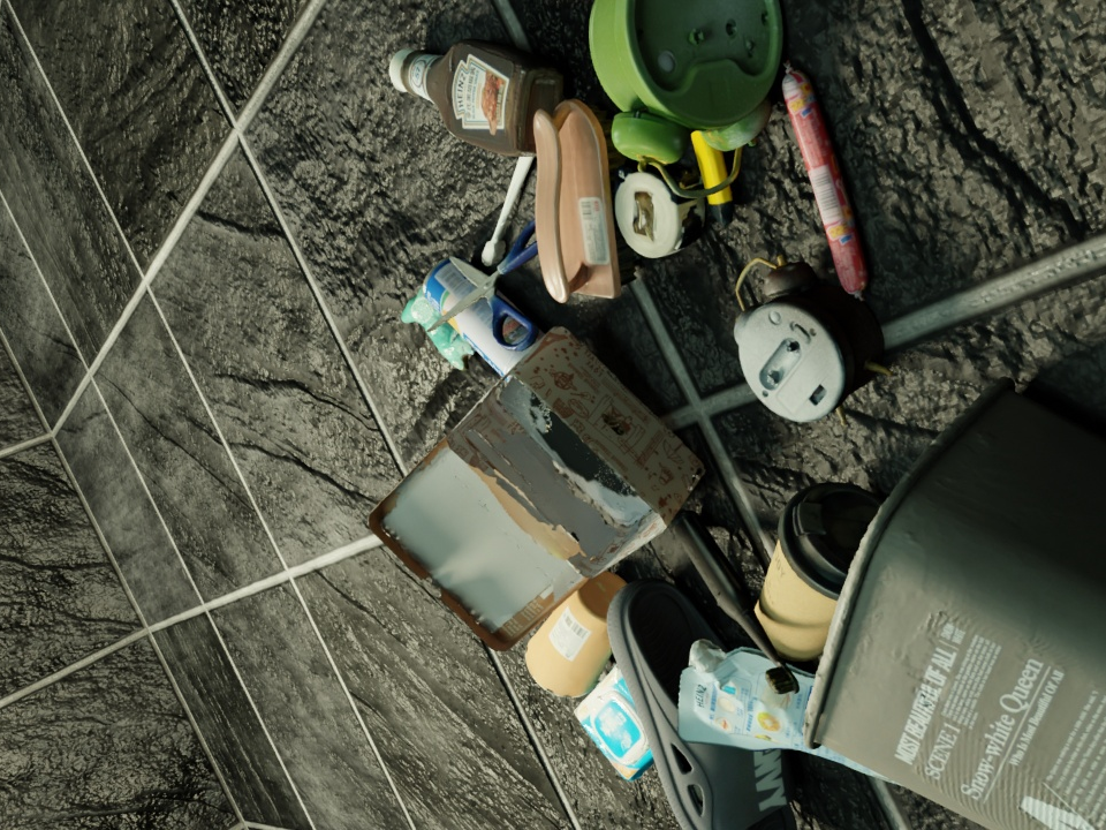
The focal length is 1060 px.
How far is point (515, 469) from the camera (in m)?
0.846
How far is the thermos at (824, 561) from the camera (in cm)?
74.3
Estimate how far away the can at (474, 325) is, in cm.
94.8
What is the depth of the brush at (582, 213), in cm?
79.1
